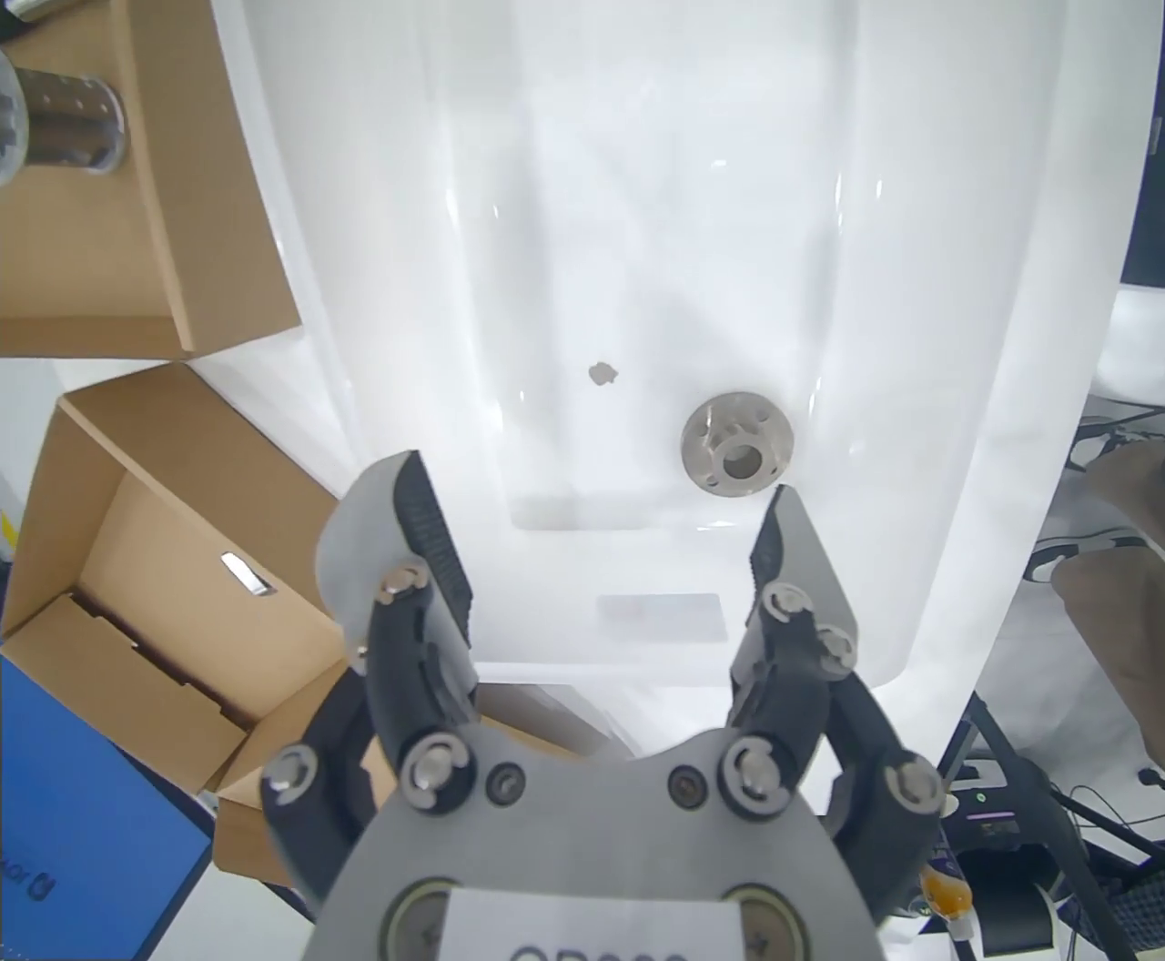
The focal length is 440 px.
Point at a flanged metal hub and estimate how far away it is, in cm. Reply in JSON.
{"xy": [739, 445], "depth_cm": 20.8}
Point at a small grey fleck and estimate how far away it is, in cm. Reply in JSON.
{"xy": [602, 371], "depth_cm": 21.4}
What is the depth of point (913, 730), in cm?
30.1
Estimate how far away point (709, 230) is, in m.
0.181
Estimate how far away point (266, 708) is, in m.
0.379
